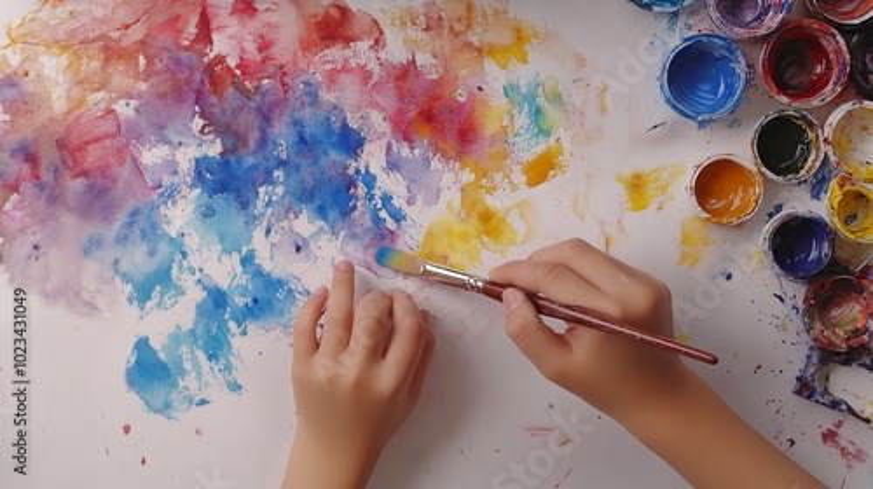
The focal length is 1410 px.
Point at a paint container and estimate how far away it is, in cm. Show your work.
Position in the image: (704, 77)
Endpoints: (669, 105), (739, 49)
Apparent size = √((739 − 669)² + (105 − 49)²) = 90 px
Physical size ≈ 4.8 cm
Distance from the camera = focal length × physical size ÷ apparent size = 1410 × 4.8 ÷ 90 = 75.2 cm
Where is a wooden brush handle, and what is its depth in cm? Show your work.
Position in the image: (601, 323)
Endpoints: (482, 287), (716, 360)
Apparent size = √((716 − 482)² + (360 − 287)²) = 245 px
Physical size ≈ 11.6 cm
Distance from the camera = focal length × physical size ÷ apparent size = 1410 × 11.6 ÷ 245 = 66.8 cm
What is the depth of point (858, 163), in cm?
75.4
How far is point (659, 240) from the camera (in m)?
0.752
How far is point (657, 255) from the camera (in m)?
0.752
